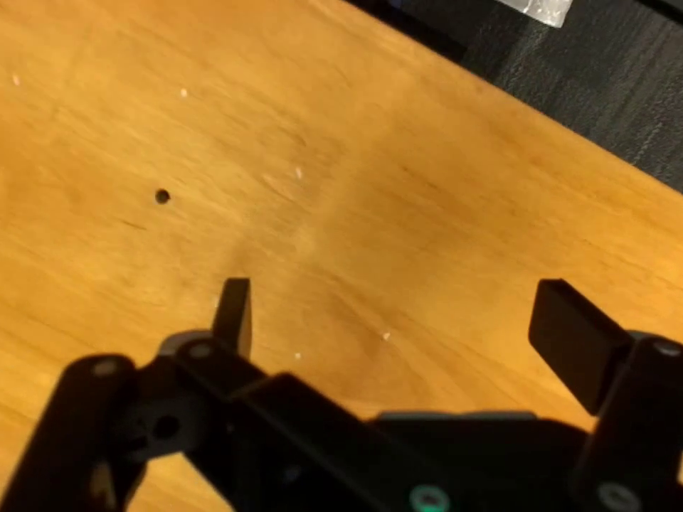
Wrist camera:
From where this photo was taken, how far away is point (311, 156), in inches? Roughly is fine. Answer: 12 in
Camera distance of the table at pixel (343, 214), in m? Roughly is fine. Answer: 0.32 m
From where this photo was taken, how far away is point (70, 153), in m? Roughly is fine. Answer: 0.31 m
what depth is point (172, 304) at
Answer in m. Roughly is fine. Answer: 0.33 m
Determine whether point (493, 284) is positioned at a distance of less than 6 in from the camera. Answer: no
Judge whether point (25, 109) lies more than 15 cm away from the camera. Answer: yes
